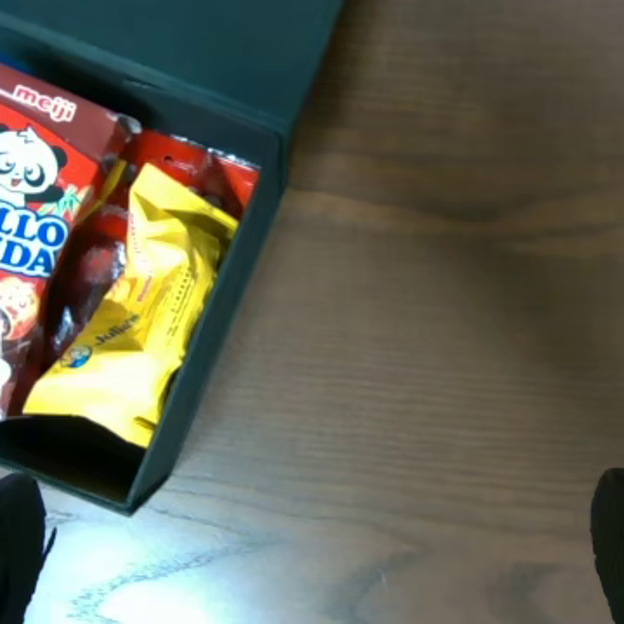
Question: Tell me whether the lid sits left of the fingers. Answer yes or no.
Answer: Yes

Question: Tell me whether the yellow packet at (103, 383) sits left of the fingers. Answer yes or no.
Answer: Yes

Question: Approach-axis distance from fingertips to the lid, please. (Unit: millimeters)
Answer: 213

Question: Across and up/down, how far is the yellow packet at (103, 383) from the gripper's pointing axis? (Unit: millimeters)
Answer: left: 89 / down: 58

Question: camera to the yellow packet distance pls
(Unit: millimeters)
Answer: 240

